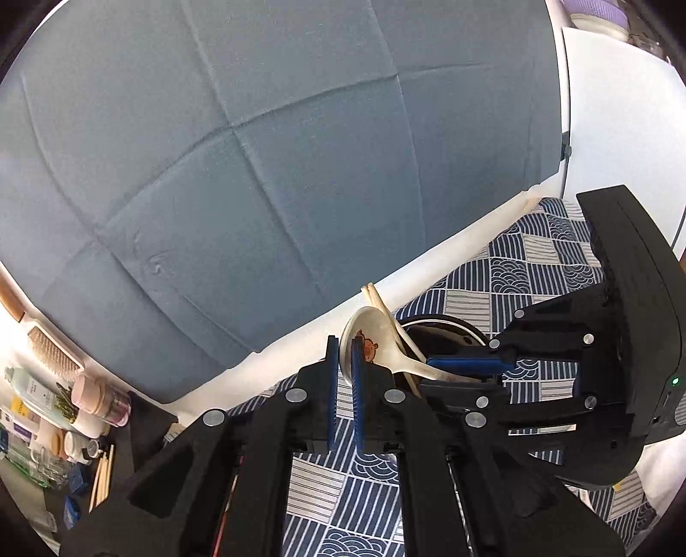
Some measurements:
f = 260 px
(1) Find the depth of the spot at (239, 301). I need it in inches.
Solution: Approx. 13.4in
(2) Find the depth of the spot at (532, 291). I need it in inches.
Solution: Approx. 13.9in
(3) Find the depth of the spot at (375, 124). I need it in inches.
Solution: Approx. 11.1in
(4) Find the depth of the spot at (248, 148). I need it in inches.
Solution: Approx. 9.3in
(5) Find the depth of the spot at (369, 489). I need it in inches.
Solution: Approx. 9.2in
